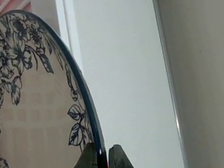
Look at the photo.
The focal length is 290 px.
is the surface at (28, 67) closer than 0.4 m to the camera Yep
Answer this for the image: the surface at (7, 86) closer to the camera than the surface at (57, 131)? Nope
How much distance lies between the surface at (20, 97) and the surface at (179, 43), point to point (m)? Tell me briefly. About 0.418 m, straight-line.
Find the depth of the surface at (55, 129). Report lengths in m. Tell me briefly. About 0.196 m.
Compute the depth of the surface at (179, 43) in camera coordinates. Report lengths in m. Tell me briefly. The surface at (179, 43) sits about 0.581 m away.
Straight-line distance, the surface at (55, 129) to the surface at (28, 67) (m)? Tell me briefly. Somewhere around 0.053 m.
